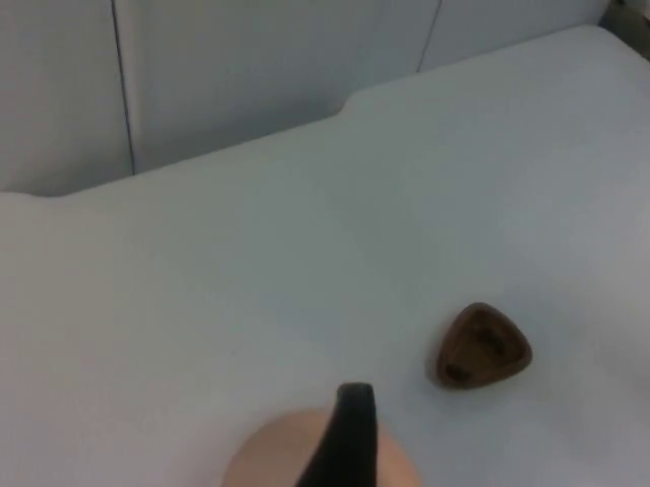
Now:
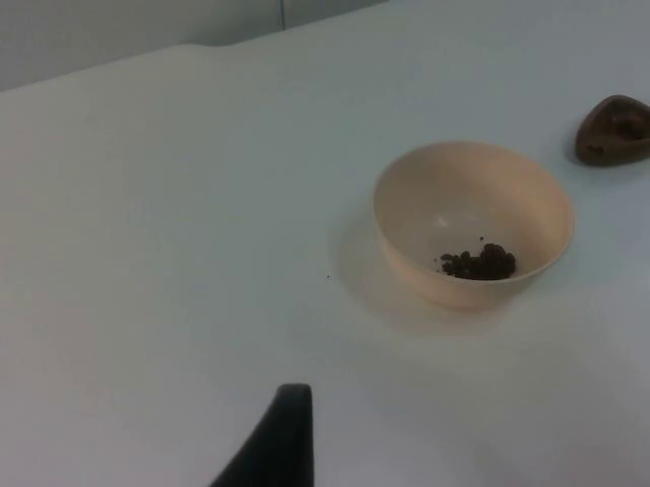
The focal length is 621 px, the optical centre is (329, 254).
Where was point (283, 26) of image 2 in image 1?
[133, 171]
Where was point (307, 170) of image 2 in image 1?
[149, 396]
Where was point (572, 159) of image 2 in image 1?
[432, 379]
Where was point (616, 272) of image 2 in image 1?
out of view
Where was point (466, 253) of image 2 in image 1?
out of view
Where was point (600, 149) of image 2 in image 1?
[462, 374]
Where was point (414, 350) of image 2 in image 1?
out of view
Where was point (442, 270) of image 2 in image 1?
out of view
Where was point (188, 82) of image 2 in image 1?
[11, 256]
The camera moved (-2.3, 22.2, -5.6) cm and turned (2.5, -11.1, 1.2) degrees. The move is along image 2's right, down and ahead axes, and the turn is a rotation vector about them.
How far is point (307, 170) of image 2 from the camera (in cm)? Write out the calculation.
Same point in image 1: (149, 396)
Lens distortion: small
With the camera's turn undone = (149, 396) rotated by (-2.5, 11.1, -1.2) degrees = (276, 422)
Parallax in y = 422 - 170 = 252 px
Pixels from centre = 422 - 254 = 168 px
Depth = (focal length × move down - pixels from centre × move ahead) / parallax = (621 × 22.2 - 168 × (-5.6)) / 252 = (13786.2 - (-940.8)) / 252 = 14727 / 252 = 58.4 cm
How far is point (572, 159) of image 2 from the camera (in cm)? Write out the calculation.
Same point in image 1: (432, 379)
Lens distortion: small
With the camera's turn undone = (432, 379) rotated by (-2.5, 11.1, -1.2) degrees = (566, 411)
Parallax in y = 411 - 159 = 252 px
Pixels from centre = 411 - 254 = 157 px
Depth = (focal length × move down - pixels from centre × move ahead) / parallax = (621 × 22.2 - 157 × (-5.6)) / 252 = (13786.2 - (-879.2)) / 252 = 14665.4 / 252 = 58.2 cm
